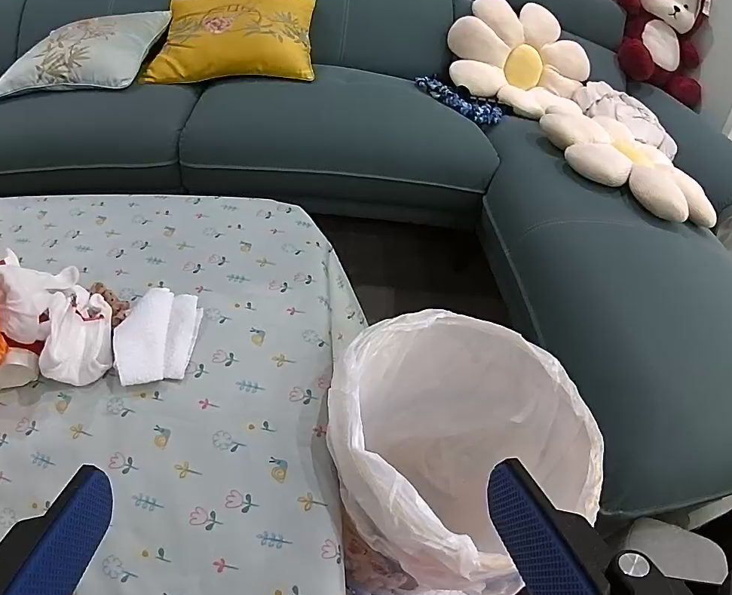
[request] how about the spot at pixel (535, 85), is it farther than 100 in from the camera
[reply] No.
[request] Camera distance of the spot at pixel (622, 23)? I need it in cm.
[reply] 136.9 cm.
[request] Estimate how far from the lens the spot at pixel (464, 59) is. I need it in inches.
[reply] 51.2 in.
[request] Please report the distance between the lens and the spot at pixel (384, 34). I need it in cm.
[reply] 127.0 cm.
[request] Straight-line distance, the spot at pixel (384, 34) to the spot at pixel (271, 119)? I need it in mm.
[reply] 617 mm.
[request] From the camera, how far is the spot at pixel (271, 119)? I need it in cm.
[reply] 91.6 cm.
